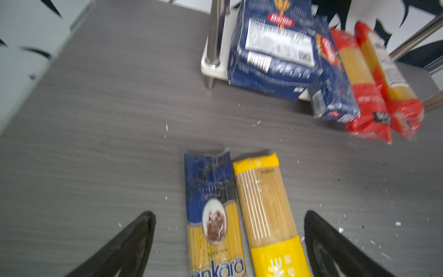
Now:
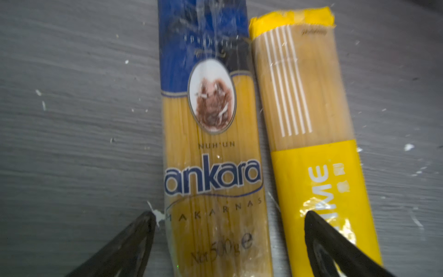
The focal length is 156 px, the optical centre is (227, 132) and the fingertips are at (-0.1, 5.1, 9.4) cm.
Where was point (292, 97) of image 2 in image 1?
[258, 213]
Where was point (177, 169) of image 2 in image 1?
[197, 271]
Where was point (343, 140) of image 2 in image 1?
[289, 239]
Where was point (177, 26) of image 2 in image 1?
[195, 184]
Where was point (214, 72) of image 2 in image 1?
[215, 206]
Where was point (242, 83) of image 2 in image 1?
[230, 208]
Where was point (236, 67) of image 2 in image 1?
[226, 199]
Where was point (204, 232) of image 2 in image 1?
out of view
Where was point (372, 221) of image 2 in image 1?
out of view
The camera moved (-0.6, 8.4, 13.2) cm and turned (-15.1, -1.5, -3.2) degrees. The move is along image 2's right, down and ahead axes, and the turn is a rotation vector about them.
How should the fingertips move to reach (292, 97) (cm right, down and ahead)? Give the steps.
In image 1: (258, 213)
Lens distortion: small, but non-square pixels can throw off triangulation
Depth by eye ~ 13.6 cm
Right of the camera ~ 5.6 cm
Down from the camera ~ -2.8 cm
From the fingertips = (right, down, depth) - fingertips = (5.6, -2.8, 13.6) - (-0.1, 5.1, 9.4) = (5.7, -7.9, 4.2) cm
Between the fingers? no
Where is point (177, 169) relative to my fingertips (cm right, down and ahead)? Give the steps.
In image 1: (197, 271)
Lens distortion: small, but non-square pixels can throw off triangulation
Depth by eye ~ 10.6 cm
Right of the camera = (x - centre x) * depth / focal length = (177 - 227) * 10.6 / 156 = -3.4 cm
Down from the camera = (y - centre y) * depth / focal length = (169 - 132) * 10.6 / 156 = 2.5 cm
From the fingertips = (right, down, depth) - fingertips = (-3.4, 2.5, 10.6) - (-0.1, 5.1, 9.4) = (-3.3, -2.6, 1.2) cm
Between the fingers? no
